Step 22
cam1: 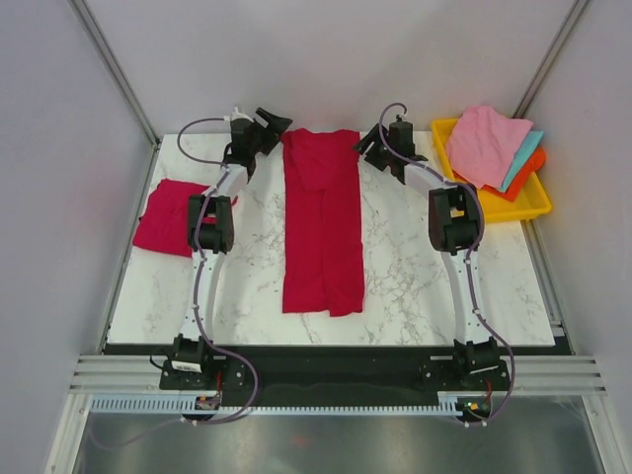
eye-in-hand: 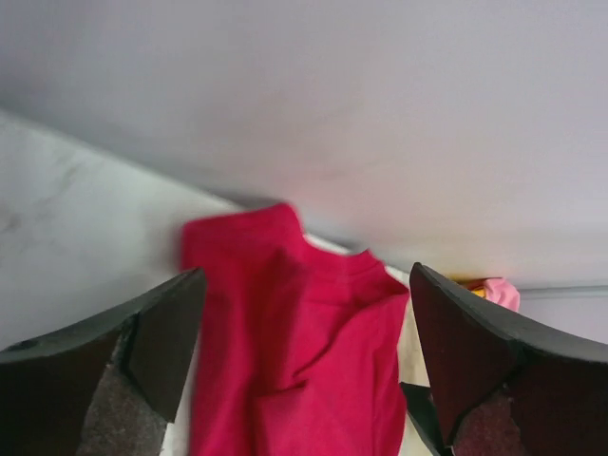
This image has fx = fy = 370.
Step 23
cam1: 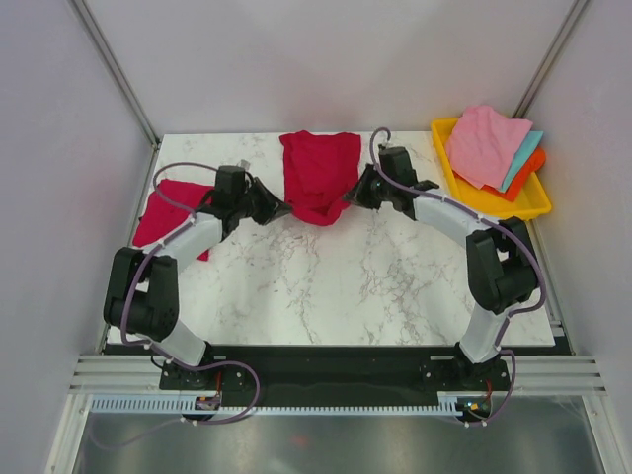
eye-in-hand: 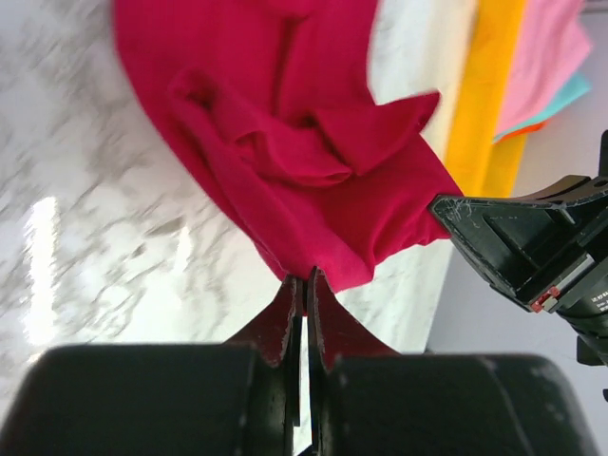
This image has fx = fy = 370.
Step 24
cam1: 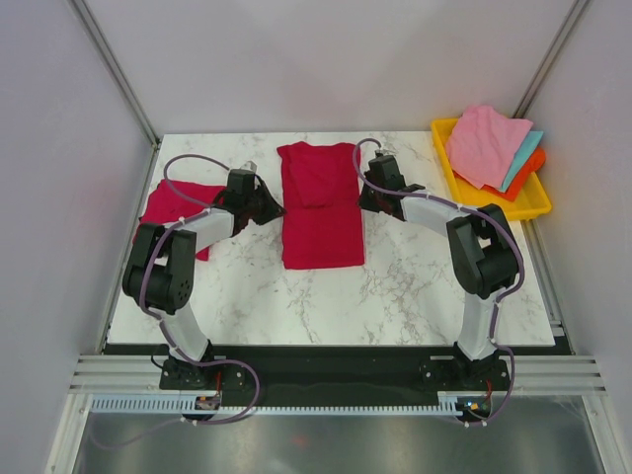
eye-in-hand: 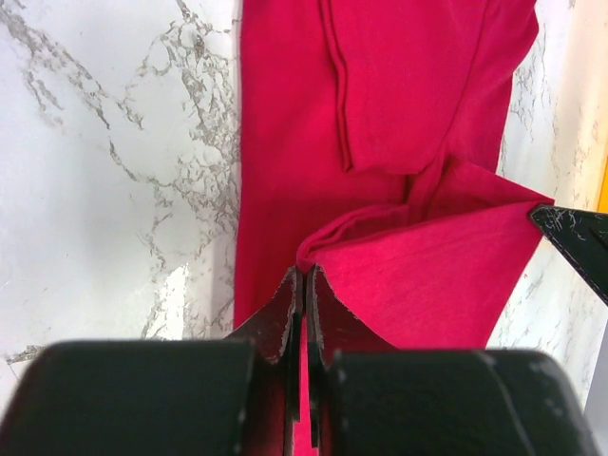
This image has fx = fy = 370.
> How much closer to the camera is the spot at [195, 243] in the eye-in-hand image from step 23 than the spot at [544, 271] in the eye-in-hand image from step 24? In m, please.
0.165 m.
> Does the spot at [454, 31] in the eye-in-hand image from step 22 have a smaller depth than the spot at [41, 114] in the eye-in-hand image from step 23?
Yes.
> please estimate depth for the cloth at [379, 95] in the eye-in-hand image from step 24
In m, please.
0.207 m.
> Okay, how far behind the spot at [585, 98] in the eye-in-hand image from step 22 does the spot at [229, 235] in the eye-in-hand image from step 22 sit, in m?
0.063 m.
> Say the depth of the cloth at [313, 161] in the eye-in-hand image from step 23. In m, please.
0.235 m.
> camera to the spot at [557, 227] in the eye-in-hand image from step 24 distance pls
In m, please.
0.249 m.
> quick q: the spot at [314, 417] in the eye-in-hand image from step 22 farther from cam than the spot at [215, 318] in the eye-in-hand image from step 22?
Yes.
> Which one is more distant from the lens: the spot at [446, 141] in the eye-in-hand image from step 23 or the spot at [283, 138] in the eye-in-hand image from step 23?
The spot at [446, 141] in the eye-in-hand image from step 23.
